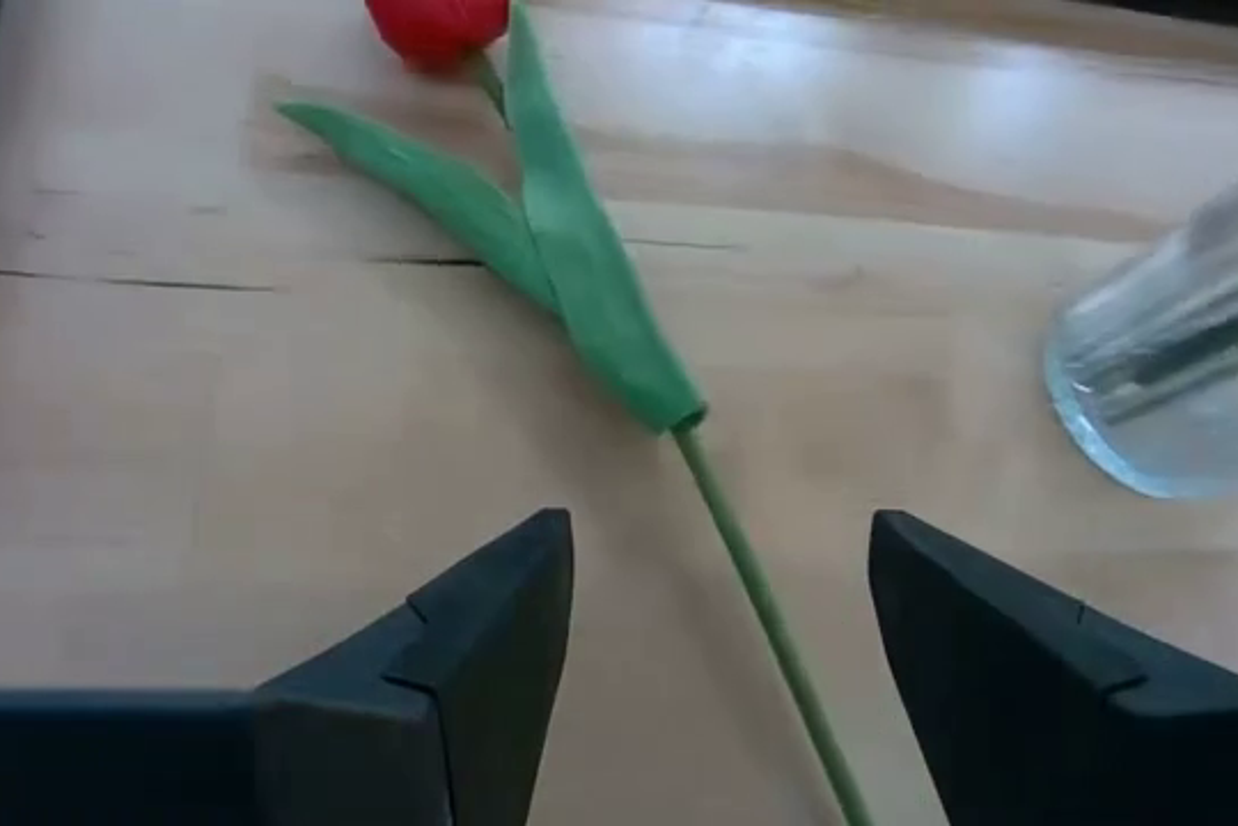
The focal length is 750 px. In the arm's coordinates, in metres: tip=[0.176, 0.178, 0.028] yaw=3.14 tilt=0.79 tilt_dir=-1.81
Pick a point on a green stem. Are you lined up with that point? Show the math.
Green stem: at (732, 531)
Where the gripper would land if lowered straight down: (662, 601)
Error right in the image ≈ 0.012 m
Error up in the image ≈ 0.013 m
Image right, in the arm's axes = (cos(yaw), sin(yaw)) = (cos(3.14), sin(3.14)) = (-1.000, 0.002)
Image up, in the arm's axes = (-sin(yaw), cos(yaw)) = (-0.002, -1.000)
Move = error right × image right + error up × image up = 0.012 × (-1.000, 0.002) + 0.013 × (-0.002, -1.000) = (-0.012, -0.013) m
New position = tip + move = (0.176, 0.178) + (-0.012, -0.013) = (0.164, 0.165) m
Length of the move = √((-0.012)² + (-0.013)²) = 0.018 m
Lined up (within 0.02 m)? 0.018 < 0.02, so yes
